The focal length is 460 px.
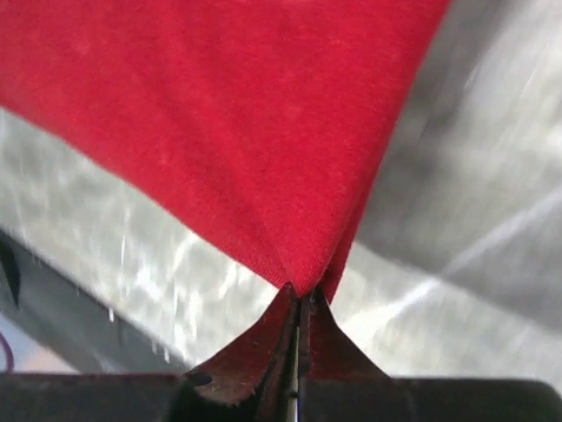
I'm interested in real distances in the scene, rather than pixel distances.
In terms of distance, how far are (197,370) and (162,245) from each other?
17.2cm

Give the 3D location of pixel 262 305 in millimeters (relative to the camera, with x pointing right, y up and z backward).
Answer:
(-9, -45, -221)

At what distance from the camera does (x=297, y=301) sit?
0.411ft

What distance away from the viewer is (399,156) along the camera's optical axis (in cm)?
14.2

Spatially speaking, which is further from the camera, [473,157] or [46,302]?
[46,302]

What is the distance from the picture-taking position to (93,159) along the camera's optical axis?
0.226 metres

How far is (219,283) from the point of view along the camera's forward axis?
233mm

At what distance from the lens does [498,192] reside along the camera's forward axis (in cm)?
12.9

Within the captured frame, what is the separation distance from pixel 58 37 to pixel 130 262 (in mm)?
126

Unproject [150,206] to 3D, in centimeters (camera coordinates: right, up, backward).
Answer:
(-6.4, 0.2, -23.5)

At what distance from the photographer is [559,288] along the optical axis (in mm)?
131

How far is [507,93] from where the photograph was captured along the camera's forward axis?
0.116 meters

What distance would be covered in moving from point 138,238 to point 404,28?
18.6 cm

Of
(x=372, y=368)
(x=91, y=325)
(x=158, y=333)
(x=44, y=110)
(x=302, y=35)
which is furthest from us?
(x=91, y=325)

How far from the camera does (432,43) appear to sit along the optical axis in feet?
0.399

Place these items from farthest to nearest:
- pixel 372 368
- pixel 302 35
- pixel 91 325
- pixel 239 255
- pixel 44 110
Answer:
1. pixel 91 325
2. pixel 44 110
3. pixel 239 255
4. pixel 302 35
5. pixel 372 368

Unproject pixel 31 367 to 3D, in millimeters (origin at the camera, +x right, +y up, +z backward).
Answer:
(-264, -166, -502)

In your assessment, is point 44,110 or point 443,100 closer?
point 443,100

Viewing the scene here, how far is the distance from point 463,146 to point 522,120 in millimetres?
17

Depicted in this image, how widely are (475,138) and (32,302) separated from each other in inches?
15.25

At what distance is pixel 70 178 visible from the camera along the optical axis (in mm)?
267

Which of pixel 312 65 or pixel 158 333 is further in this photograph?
pixel 158 333

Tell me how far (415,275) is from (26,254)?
0.310 m
